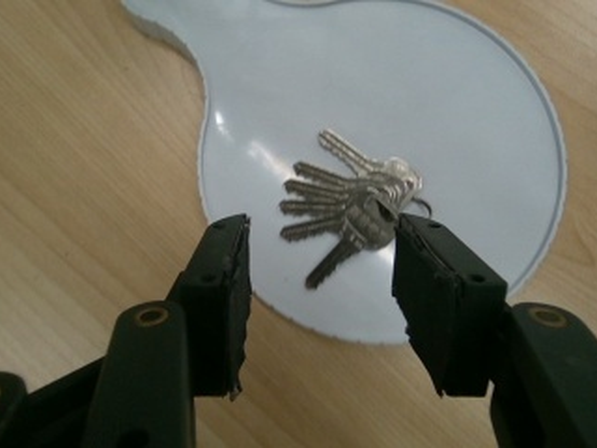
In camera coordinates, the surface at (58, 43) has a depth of 21.7 cm.
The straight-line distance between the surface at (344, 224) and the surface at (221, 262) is 11.0 cm.
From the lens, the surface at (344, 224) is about 18.4 cm away.
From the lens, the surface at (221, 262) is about 8.0 cm away.
